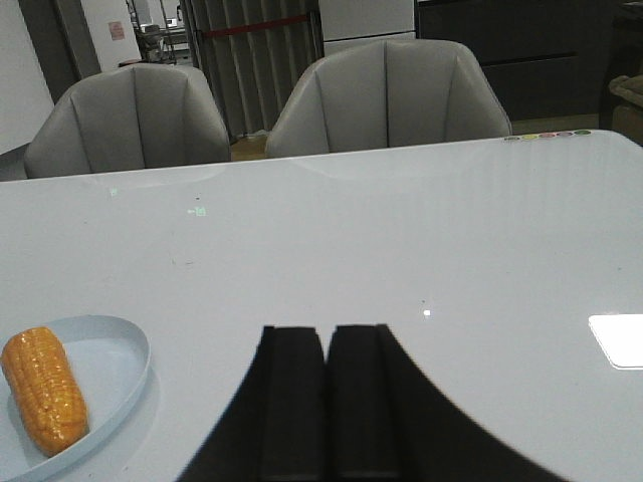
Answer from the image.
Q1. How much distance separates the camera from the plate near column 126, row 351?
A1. 43.7cm

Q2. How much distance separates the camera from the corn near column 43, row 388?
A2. 34.5cm

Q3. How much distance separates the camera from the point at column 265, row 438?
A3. 7.6cm

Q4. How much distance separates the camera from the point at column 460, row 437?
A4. 7.3cm

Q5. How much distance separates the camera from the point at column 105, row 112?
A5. 122.0cm

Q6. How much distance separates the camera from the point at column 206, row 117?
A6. 113.5cm

